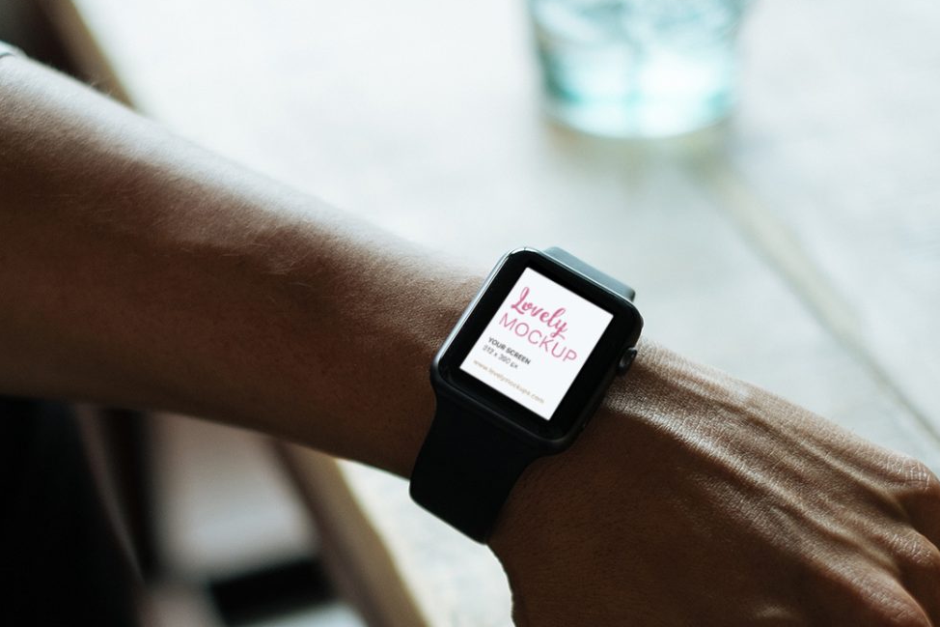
[INFO] width across the black watch strap at [481, 448] (cm): 2.4
[INFO] the black watch case breadth (cm): 4.2
